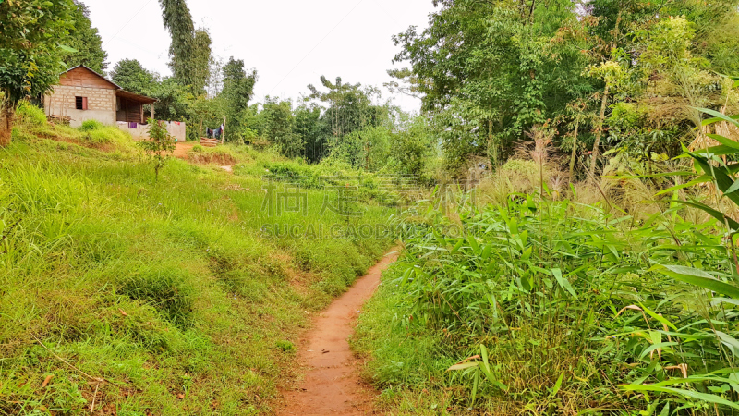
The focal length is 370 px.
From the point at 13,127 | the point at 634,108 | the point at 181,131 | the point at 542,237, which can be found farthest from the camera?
the point at 181,131

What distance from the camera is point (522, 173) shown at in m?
3.77

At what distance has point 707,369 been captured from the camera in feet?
4.67

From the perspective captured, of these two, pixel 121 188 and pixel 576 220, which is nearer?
pixel 576 220

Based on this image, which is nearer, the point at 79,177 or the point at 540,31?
the point at 79,177

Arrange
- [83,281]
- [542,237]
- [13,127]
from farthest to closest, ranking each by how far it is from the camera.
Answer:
[13,127] → [83,281] → [542,237]

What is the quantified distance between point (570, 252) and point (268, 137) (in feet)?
75.3

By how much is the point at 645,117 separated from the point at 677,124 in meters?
0.33

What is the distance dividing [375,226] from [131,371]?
6883 millimetres

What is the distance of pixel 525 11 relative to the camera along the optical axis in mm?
12805

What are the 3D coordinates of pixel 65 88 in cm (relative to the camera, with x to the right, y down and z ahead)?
(-1401, -551, 1725)

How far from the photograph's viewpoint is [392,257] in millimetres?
7914

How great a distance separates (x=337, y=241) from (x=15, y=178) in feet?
15.4

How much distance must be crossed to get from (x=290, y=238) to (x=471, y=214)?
4022 mm

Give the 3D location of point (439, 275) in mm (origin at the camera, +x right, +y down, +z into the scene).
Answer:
(576, 560, 3094)

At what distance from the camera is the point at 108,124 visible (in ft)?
57.4

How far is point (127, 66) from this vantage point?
75.6 feet

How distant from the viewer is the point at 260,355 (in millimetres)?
3449

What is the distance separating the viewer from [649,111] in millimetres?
4234

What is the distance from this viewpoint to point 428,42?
1362 cm

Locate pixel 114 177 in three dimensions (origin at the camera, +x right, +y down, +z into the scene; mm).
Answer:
(-4054, -477, 5949)

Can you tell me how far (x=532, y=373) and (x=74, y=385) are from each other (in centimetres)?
251

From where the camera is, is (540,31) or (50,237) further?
(540,31)
